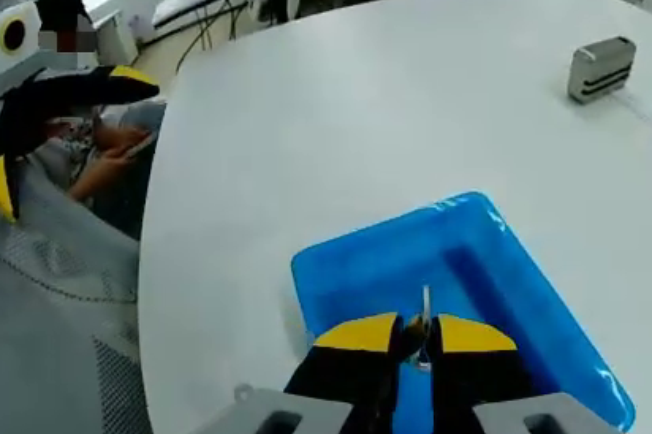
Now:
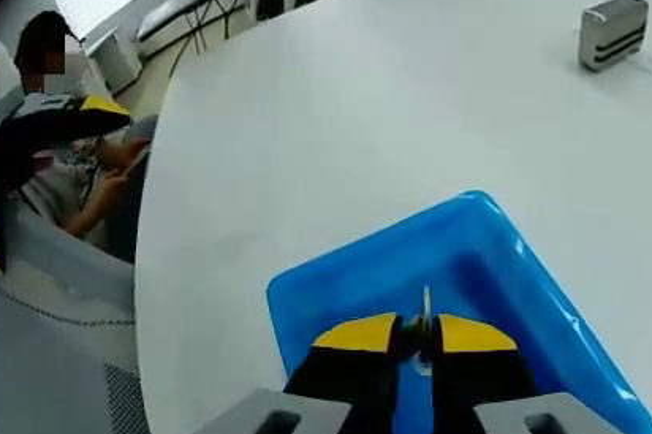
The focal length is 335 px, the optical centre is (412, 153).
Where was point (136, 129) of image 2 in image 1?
[134, 114]
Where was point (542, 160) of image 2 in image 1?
[528, 177]
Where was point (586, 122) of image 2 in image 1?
[570, 148]
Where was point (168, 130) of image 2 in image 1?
[177, 117]
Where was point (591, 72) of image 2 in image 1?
[578, 103]
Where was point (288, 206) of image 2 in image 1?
[299, 198]
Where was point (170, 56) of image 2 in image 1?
[171, 46]
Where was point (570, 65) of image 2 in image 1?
[559, 95]
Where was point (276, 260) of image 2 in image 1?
[285, 245]
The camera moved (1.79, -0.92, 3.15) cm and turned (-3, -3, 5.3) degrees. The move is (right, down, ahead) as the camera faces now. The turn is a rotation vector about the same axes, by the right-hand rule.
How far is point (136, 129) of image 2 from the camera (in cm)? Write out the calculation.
Match in image 1: (134, 114)
Lens distortion: too large to triangulate
Estimated depth ≈ 60.0 cm
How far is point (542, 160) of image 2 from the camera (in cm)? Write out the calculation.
Match in image 1: (528, 177)
Lens distortion: small
Corrected for the turn = (528, 177) rotated by (3, 3, -5.3) degrees = (549, 148)
Shift in y = 148 − 160 = -12 px
Pixels from centre = 148 − 153 = -5 px
Depth = (focal length × move down − pixels from centre × move ahead) ÷ shift = (335 × (-0.92) − (-5) × 3.15) ÷ (-12) = (-308.2 − (-15.75)) ÷ (-12) = -292.45 ÷ (-12) = 24.4 cm
